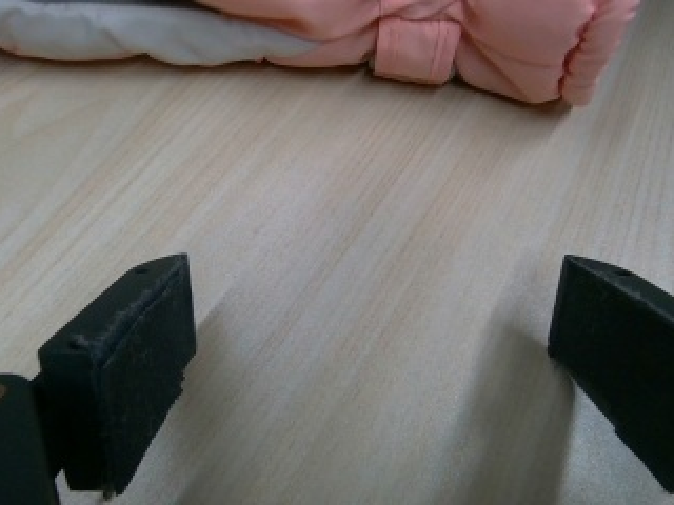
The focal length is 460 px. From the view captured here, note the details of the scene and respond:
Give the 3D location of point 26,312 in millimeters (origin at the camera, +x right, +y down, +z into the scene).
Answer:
(-74, 14, 108)

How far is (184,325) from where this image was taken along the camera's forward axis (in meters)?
0.082

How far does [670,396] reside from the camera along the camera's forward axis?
2.63 inches

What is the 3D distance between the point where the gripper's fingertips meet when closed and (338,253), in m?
0.011

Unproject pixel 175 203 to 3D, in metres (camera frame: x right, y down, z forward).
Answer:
(-0.043, -0.013, 0.122)

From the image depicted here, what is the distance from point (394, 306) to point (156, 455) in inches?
2.39

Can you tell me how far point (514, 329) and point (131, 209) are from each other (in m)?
0.102

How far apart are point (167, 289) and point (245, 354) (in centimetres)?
3.4

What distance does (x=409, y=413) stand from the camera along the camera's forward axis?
98 millimetres

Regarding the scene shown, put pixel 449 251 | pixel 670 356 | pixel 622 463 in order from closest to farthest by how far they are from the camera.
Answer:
pixel 670 356
pixel 622 463
pixel 449 251

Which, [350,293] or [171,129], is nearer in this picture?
[350,293]

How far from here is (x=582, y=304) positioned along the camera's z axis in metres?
0.083

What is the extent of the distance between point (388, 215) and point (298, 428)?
57mm

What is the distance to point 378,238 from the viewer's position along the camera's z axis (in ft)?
0.385

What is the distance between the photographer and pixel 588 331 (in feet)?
0.269

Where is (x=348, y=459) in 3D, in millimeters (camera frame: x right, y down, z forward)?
(2, 43, 94)

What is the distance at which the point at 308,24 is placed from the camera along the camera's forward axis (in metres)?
0.127

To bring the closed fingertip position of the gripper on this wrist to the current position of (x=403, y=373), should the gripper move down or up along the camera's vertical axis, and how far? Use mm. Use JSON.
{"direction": "down", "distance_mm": 19}

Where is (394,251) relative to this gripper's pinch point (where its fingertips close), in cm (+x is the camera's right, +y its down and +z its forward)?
(0.6, -0.8, 0.2)

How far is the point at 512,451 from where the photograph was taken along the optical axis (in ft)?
0.310

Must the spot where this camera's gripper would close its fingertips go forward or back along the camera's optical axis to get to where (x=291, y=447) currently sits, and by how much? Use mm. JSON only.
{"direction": "back", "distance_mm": 19}

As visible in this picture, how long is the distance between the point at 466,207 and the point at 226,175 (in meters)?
0.066

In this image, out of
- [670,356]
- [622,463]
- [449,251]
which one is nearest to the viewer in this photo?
[670,356]

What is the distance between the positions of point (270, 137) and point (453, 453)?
0.095m

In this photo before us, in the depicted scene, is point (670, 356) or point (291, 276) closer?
point (670, 356)

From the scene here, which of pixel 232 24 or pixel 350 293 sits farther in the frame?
pixel 232 24

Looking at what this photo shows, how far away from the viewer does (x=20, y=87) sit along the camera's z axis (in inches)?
5.59
